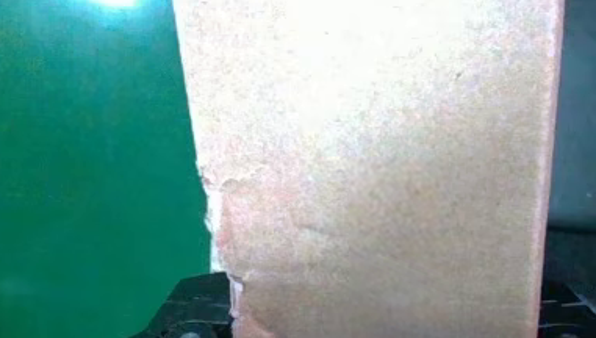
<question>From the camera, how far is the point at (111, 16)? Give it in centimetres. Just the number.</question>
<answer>111.6</answer>
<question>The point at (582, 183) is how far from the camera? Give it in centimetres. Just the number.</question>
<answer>46.4</answer>
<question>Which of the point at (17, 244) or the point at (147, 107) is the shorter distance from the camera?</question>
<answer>point at (147, 107)</answer>
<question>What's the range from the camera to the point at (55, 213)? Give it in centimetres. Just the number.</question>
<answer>132.9</answer>
